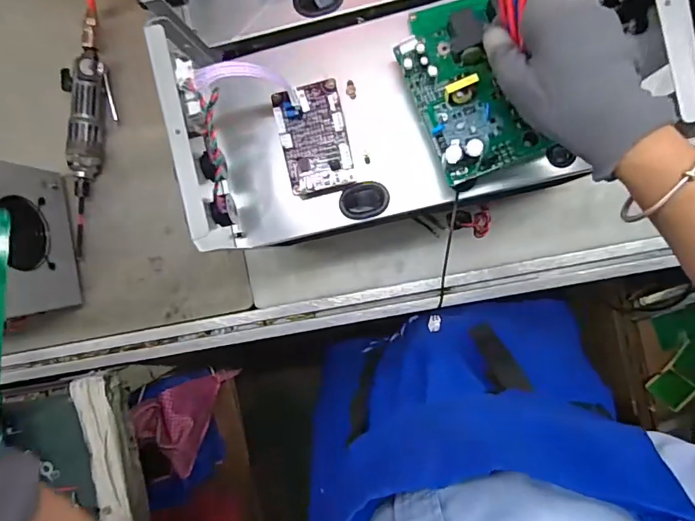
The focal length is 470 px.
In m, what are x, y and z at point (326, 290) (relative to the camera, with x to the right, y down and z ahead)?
(-0.028, 0.040, 0.637)

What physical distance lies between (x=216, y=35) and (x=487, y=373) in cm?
44.7

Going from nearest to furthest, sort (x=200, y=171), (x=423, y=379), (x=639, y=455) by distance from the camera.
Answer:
(x=639, y=455), (x=200, y=171), (x=423, y=379)

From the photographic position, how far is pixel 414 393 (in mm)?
467

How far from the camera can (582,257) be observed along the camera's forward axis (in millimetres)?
593

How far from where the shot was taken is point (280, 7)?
17.84 inches

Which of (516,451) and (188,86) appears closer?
(516,451)

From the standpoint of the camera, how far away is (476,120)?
1.279 ft

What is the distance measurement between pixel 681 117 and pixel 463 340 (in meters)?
0.29

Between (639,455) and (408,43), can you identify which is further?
(408,43)

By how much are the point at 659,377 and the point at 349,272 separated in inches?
27.94

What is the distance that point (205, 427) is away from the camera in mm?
869

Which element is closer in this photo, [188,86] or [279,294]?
[188,86]

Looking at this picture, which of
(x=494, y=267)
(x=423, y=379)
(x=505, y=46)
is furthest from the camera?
(x=494, y=267)

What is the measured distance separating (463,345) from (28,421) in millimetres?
600

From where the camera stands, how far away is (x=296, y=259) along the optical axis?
63.1 centimetres

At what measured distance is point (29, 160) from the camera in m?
0.74

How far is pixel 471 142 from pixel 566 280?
0.984 ft

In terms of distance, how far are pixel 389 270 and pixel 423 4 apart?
310 millimetres

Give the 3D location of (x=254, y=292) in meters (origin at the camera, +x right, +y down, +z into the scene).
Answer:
(-0.126, 0.044, 0.642)

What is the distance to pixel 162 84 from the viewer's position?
0.35 metres

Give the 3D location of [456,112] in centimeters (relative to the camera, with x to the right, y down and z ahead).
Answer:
(9.1, -12.3, 39.4)

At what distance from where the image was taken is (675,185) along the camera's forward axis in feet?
0.95
